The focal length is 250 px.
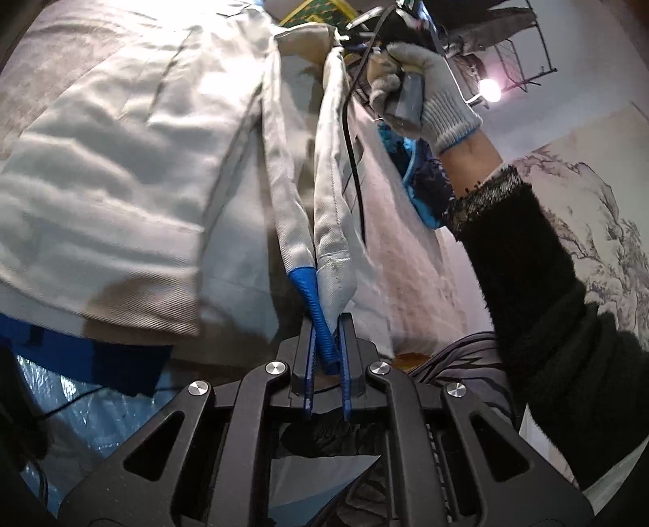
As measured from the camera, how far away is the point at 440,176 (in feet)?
1.723

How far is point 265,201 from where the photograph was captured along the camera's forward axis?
160 mm

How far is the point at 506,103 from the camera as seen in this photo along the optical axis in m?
1.259

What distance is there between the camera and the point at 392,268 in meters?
0.346

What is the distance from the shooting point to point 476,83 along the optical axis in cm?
88.0

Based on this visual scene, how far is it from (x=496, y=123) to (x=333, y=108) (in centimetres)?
188.0

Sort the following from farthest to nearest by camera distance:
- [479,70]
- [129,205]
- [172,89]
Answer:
1. [479,70]
2. [172,89]
3. [129,205]

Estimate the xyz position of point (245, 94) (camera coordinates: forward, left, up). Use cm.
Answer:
(17.7, 7.1, 14.3)

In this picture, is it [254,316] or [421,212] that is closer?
[254,316]

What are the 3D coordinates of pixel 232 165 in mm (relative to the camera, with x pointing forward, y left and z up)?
(144, 59, 58)

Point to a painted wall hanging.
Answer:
[600,211]

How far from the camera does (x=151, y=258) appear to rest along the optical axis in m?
0.081

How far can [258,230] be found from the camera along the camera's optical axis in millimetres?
147

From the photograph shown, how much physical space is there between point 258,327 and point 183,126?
0.126m

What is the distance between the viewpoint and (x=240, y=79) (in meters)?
0.184

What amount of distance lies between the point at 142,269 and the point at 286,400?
0.071 m

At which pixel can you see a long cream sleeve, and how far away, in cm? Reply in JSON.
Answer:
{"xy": [328, 182], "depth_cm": 14.1}

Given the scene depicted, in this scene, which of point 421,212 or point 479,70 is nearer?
point 421,212

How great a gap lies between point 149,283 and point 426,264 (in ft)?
1.649
